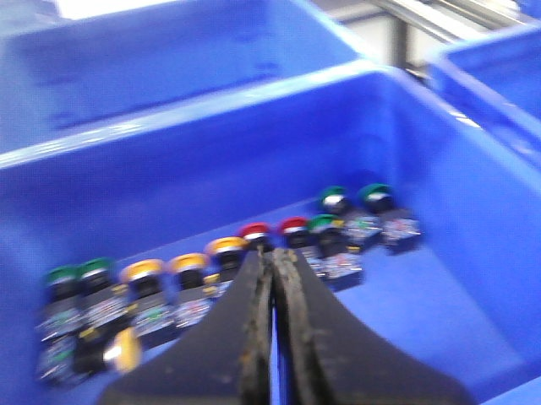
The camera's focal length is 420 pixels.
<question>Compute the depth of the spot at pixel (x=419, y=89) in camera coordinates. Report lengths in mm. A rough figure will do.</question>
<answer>391</answer>
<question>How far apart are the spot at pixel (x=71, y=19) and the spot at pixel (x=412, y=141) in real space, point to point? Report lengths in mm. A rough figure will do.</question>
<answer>466</answer>
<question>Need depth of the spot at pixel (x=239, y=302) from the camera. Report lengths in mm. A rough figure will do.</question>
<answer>83</answer>
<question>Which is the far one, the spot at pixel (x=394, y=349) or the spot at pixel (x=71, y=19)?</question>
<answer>spot at pixel (x=71, y=19)</answer>
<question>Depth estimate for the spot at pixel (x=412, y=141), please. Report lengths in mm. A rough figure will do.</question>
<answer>420</answer>
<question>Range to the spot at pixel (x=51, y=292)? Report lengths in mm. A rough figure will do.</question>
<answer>404</answer>
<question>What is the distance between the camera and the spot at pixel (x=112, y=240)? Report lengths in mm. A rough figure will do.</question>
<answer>431</answer>
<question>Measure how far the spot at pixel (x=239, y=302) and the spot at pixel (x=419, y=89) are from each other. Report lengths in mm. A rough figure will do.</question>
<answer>359</answer>
